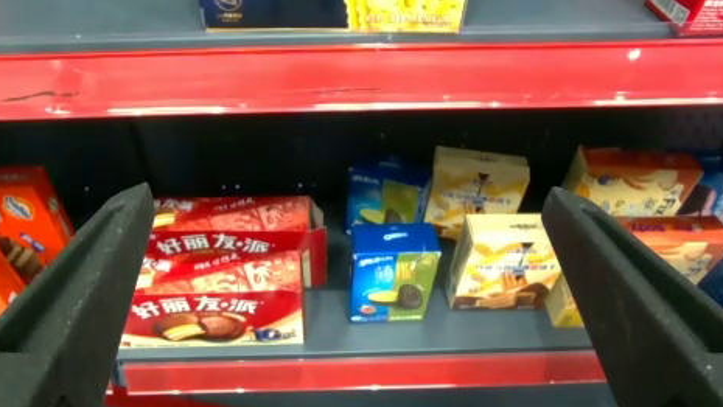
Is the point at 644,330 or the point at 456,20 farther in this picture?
the point at 456,20

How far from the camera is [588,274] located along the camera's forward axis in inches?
4.34

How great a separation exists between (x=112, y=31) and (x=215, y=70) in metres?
0.07

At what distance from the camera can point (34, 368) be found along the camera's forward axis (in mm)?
68

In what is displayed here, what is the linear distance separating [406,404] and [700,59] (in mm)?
766

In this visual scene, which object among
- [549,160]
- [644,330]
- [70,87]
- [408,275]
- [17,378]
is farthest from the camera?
[549,160]

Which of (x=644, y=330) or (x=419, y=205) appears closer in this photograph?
(x=644, y=330)

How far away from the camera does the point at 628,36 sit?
34.9 centimetres

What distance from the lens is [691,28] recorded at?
343 millimetres

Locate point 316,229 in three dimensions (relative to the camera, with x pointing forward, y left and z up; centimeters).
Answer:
(62.2, 5.5, -3.3)

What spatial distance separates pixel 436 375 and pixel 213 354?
282mm

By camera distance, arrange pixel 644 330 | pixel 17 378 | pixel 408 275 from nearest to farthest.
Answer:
pixel 17 378
pixel 644 330
pixel 408 275

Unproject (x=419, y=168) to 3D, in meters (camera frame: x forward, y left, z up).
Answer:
(0.683, -0.075, 0.044)

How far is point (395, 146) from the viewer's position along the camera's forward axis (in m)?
0.74

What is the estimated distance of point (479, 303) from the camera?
0.67 m

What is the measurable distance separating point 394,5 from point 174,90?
0.15m

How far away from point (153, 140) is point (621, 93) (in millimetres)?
573

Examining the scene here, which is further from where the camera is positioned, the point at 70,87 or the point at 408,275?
the point at 408,275

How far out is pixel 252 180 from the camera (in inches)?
29.95

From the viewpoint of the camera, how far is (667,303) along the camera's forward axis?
9.3 centimetres

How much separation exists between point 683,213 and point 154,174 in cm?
70.3

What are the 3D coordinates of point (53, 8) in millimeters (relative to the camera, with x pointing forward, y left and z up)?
(337, 212, 135)

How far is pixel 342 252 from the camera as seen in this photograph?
72.1cm
